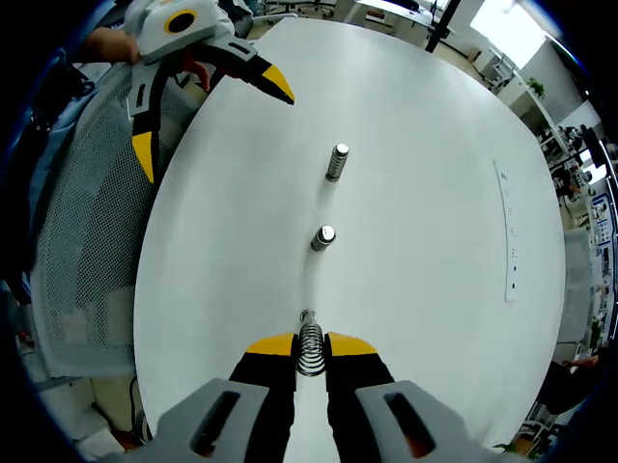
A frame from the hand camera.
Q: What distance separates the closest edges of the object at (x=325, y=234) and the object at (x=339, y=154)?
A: 6.7 centimeters.
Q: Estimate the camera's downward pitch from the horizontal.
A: 76 deg.
